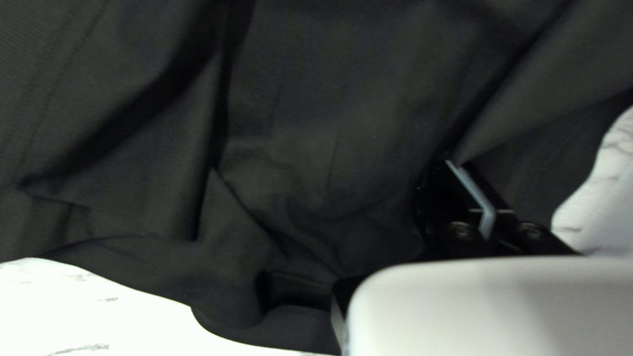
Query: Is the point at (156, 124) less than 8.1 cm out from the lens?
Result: No
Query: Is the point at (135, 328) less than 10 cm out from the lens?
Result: No
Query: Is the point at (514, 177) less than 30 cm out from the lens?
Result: Yes
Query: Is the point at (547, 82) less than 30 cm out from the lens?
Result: Yes
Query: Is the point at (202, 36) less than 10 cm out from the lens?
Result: No
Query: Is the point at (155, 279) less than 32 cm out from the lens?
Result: Yes
